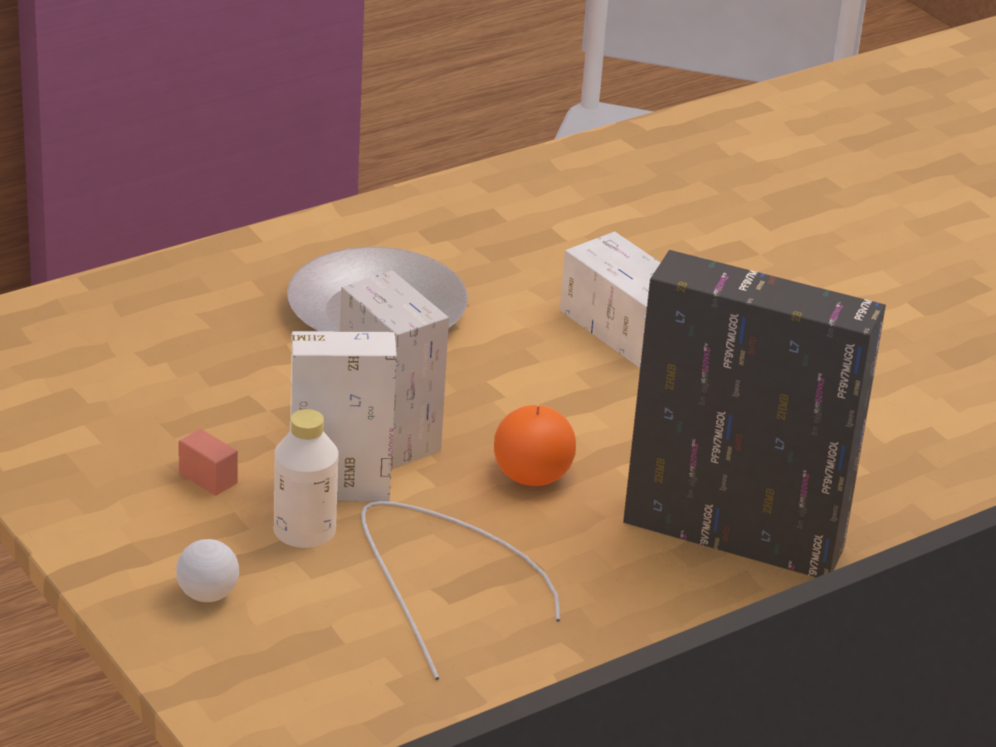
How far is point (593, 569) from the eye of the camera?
245.3 cm

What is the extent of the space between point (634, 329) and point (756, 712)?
0.690 m

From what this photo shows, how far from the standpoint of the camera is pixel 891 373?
275.5 centimetres

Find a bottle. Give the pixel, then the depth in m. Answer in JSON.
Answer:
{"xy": [305, 483], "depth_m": 2.411}

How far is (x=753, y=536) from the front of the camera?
97.04 inches

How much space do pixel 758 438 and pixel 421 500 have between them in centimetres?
34.1

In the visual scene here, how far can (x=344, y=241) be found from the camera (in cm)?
290.5

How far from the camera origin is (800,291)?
92.64 inches

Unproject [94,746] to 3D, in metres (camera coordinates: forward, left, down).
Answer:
(3.517, 0.541, 0.500)

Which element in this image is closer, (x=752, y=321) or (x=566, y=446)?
(x=752, y=321)

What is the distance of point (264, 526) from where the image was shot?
2.477 m

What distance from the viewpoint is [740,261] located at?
292.1cm

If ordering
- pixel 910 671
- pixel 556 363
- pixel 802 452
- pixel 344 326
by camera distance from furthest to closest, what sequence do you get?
pixel 556 363 > pixel 344 326 > pixel 802 452 > pixel 910 671

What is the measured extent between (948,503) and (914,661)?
1.301ft

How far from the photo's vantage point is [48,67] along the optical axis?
4.084 meters

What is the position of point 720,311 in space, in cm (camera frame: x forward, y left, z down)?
(234.7, -19.9, -5.5)

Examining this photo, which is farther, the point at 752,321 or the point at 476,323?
the point at 476,323

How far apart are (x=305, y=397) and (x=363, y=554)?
0.514 ft
